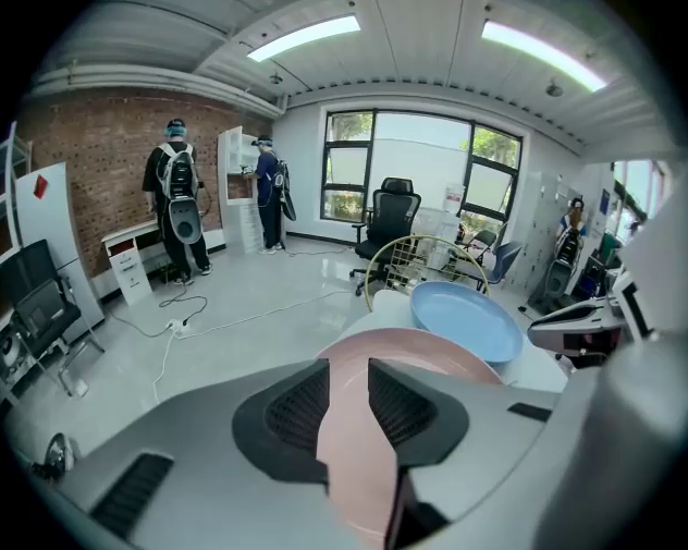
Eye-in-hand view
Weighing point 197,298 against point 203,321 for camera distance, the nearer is point 203,321.
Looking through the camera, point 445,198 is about 198 cm away.
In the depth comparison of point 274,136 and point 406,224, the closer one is point 406,224.
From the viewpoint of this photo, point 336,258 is 242 cm away.
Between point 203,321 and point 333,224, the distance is 261 cm.
